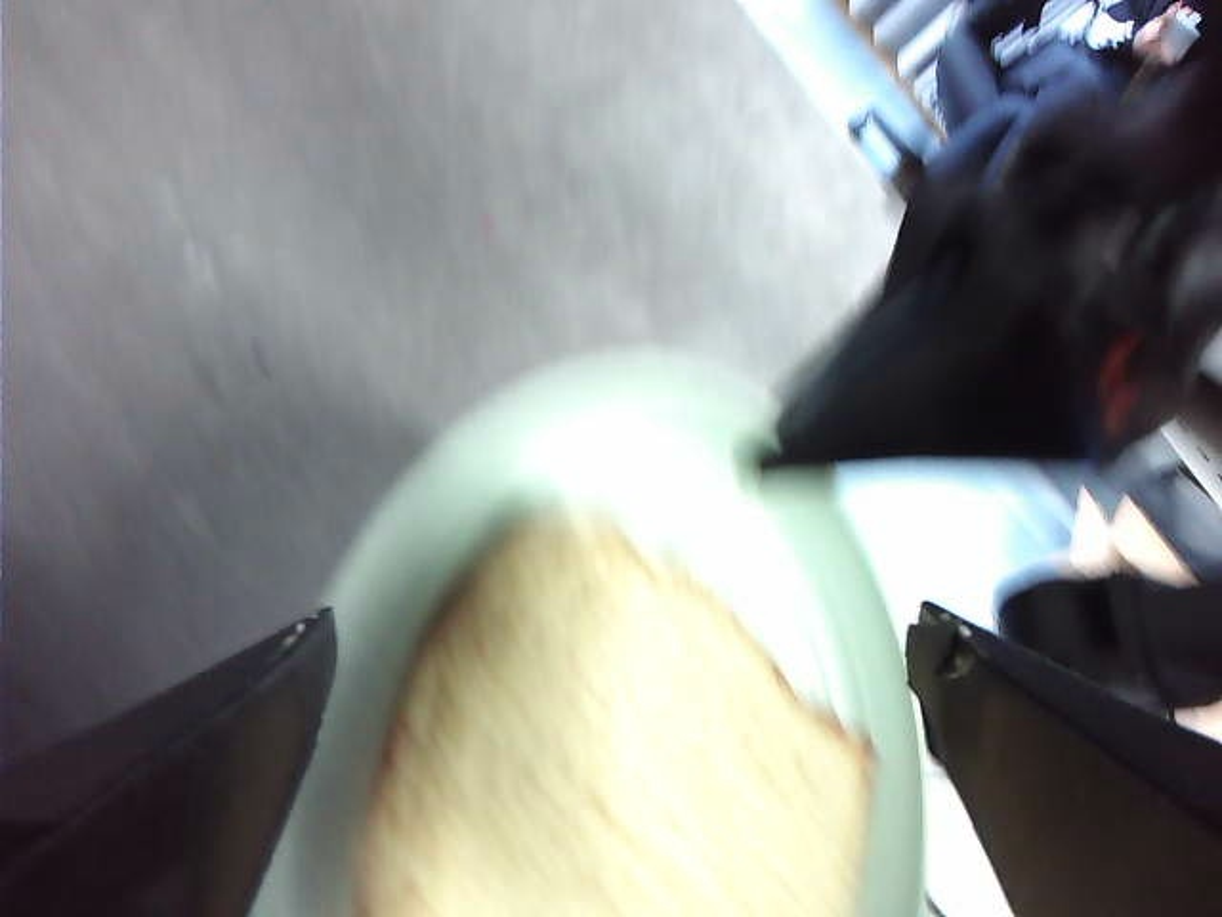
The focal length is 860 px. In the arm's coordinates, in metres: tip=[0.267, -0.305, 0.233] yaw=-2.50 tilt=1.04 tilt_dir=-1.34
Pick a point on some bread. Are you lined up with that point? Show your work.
Bread: pixel (611, 744)
Going straight down, the gripper lands at: (505, 698)
Error right in the picture ≈ 0.018 m
Error up in the picture ≈ -0.007 m
Picture right, in the arm's axes = (cos(yaw), sin(yaw)) = (cos(-2.50), sin(-2.50)) = (-0.801, -0.598)
Picture up, in the arm's axes = (-sin(yaw), cos(yaw)) = (0.598, -0.801)
Move = error right × picture right + error up × picture up = 0.018 × (-0.801, -0.598) + (-0.007) × (0.598, -0.801) = (-0.019, -0.005) m
Target = tip + move = (0.267, -0.305) + (-0.019, -0.005) = (0.248, -0.310) m
Distance to move = √((-0.019)² + (-0.005)²) = 0.01965 m
Lined up (within 0.02 m)? 0.01965 < 0.02, so yes
